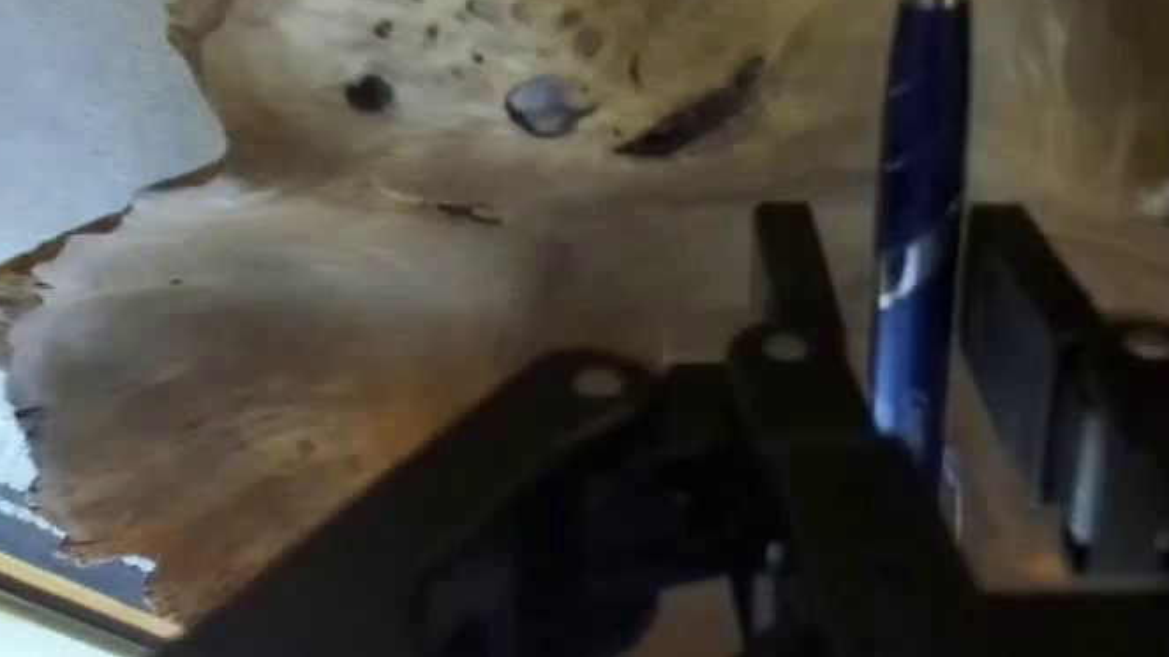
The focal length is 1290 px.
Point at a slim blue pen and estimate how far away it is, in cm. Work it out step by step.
Pixel: (928, 94)
Edges: (879, 173), (965, 179)
Size in pixels = sqrt((965 - 879)**2 + (179 - 173)**2) = 86 px
True size ~ 1.0 cm
Distance = focal length * true size / size in pixels = 1290 * 1.0 / 86 = 15.0 cm
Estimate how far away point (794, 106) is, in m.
0.183
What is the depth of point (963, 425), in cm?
18.7
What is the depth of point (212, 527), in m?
0.228
